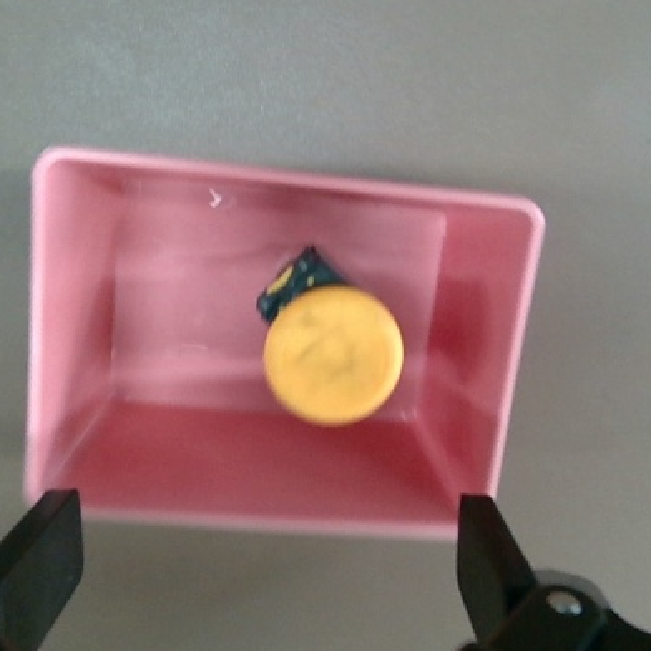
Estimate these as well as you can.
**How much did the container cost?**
I can't tell its price from the photo.

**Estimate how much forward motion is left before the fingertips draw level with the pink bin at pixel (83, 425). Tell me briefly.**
About 6.4 cm, forward only.

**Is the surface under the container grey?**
Yes, it's grey.

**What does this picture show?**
A pink rectangular bin on a grey surface holds a round yellow object and a small dark object with a yellow patch, with black gripper fingers at the lower edges of the view.

